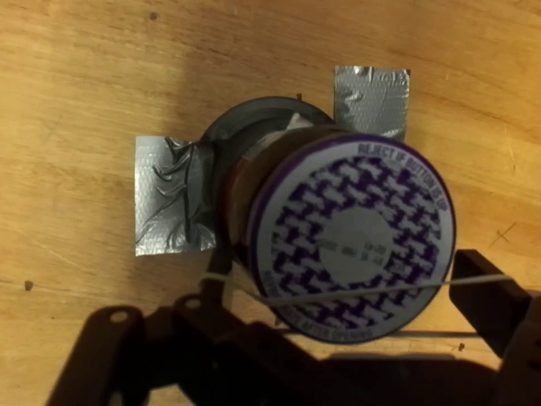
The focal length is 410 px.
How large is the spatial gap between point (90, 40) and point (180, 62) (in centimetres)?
4.8

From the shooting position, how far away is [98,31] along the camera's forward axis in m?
0.222

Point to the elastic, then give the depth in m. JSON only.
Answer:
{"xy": [354, 292], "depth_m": 0.125}

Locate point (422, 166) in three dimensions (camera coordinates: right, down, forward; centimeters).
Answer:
(4.5, -1.1, 12.3)

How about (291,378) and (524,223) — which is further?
(524,223)

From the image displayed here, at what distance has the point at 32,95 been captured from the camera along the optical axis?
0.222 metres

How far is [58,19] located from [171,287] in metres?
0.161

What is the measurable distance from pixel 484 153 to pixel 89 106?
0.811 feet

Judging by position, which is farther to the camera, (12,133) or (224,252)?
(12,133)

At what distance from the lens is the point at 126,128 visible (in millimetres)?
233

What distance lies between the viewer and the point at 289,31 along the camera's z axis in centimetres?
23.9

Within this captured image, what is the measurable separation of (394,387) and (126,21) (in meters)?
0.219

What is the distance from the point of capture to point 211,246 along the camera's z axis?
0.824 ft

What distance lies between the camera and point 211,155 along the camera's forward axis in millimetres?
242

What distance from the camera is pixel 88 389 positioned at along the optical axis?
8.3 cm

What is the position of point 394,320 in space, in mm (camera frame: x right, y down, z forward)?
(39, 37, 132)

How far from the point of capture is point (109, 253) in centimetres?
24.4
